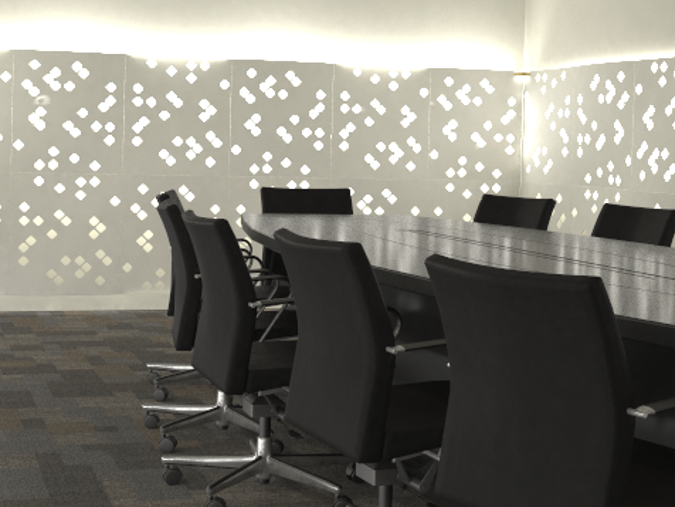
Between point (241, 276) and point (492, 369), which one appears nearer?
point (492, 369)

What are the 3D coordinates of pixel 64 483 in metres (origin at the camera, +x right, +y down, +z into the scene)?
(-0.75, 0.63, 3.47)

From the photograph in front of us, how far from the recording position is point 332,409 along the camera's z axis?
2.69 m

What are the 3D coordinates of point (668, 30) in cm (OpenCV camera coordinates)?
(162, -109, 620)

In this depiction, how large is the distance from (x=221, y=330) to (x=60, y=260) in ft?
11.8

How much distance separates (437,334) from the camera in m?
3.41

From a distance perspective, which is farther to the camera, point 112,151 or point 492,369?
point 112,151

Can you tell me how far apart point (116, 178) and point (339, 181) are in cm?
127

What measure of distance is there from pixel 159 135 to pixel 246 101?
1.72 feet

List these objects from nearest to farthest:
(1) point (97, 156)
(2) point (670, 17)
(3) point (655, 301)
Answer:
(3) point (655, 301)
(2) point (670, 17)
(1) point (97, 156)

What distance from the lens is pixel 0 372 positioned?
16.5 feet

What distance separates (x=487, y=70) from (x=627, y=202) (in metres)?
1.36

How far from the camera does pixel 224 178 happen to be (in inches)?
273

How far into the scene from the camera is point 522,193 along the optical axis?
296 inches

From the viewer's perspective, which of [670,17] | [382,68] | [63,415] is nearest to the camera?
[63,415]

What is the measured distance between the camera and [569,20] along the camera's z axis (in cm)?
711

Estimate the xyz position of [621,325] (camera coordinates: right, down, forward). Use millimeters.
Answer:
(509, 128, 2304)

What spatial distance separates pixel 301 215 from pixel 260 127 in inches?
75.7

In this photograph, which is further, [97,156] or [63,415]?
[97,156]

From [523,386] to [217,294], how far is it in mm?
1309

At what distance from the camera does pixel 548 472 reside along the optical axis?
83.6 inches

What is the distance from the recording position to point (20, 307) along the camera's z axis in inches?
267

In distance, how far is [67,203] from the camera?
6.68 m
